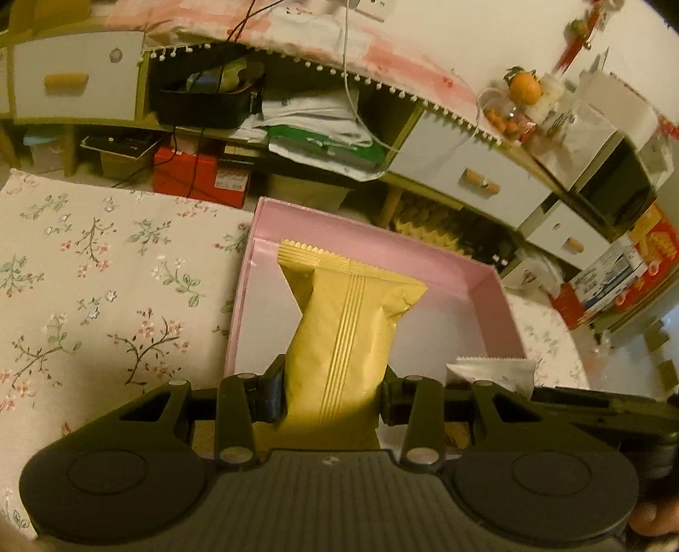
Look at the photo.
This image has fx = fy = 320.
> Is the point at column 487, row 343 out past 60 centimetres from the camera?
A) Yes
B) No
B) No
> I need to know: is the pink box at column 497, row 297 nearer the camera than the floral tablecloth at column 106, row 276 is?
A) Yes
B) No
B) No
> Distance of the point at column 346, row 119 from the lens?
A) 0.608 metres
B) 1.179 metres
A) 0.608 metres
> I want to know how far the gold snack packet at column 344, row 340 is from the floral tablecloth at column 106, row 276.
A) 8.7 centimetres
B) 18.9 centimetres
B) 18.9 centimetres
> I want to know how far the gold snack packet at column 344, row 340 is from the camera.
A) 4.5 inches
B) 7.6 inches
A) 4.5 inches
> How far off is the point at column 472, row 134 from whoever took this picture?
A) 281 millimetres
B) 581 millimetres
B) 581 millimetres
